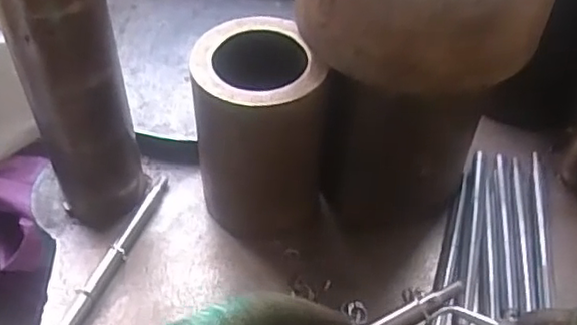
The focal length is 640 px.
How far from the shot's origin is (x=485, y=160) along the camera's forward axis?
0.518 m

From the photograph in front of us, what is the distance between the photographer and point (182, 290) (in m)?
0.441

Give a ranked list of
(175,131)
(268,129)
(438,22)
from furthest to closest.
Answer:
(175,131) > (268,129) > (438,22)

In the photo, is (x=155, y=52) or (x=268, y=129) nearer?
(x=268, y=129)

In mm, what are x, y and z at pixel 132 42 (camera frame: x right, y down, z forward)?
(-147, -113, 598)

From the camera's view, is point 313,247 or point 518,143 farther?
point 518,143

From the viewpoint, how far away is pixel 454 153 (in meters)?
0.468

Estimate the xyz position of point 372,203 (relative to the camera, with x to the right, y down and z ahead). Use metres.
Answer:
(0.061, 0.030, 0.469)

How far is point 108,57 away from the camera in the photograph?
396mm

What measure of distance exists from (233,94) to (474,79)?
5.41 inches

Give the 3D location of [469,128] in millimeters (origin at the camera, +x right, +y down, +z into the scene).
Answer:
(127, -23, 459)

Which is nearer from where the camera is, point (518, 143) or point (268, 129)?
point (268, 129)

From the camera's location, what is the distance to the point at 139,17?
2.055ft

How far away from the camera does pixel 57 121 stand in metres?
0.412

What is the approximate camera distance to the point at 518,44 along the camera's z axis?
357 millimetres

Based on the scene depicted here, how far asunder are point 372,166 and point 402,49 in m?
0.122

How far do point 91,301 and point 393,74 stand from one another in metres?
0.249

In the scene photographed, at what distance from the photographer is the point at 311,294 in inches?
17.31

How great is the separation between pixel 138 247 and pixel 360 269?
0.163 m

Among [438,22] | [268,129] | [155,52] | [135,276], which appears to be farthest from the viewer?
[155,52]

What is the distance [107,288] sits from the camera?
43.8 cm

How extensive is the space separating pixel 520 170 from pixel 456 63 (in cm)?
20.5

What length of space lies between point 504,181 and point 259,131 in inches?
8.69
